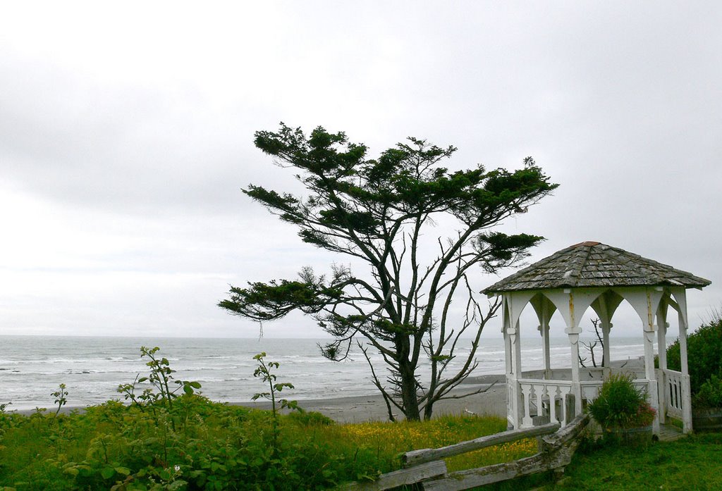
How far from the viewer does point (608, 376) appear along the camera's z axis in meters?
9.77

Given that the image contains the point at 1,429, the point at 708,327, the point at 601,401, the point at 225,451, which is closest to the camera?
the point at 225,451

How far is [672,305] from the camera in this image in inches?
406

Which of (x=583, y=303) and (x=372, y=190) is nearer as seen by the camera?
(x=583, y=303)

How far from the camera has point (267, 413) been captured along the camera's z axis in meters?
6.61

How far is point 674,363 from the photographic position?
39.9 ft

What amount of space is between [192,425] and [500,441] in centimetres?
400

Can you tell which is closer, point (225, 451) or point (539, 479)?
point (225, 451)

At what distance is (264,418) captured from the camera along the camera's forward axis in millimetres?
6516

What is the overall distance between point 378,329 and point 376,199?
11.1 ft

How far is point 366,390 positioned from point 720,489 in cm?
2940

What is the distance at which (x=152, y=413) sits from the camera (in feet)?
20.1

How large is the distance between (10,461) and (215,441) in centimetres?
262

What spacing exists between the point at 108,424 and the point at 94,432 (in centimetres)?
60

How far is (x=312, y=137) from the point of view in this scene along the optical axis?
1492cm

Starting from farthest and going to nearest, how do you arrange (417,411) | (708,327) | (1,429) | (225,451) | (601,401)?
(417,411) → (708,327) → (601,401) → (1,429) → (225,451)

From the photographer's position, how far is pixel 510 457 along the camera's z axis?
8391 millimetres

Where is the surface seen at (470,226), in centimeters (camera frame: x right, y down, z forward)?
(308, -54, 1634)

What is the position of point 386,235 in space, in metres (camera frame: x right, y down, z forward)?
(0.71, -0.27, 16.12)

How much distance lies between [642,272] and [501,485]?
15.2 ft

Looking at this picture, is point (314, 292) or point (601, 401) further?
point (314, 292)

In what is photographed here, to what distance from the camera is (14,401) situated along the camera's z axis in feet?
93.3

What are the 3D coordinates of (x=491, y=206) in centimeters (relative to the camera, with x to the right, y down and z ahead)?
(347, -105, 1552)
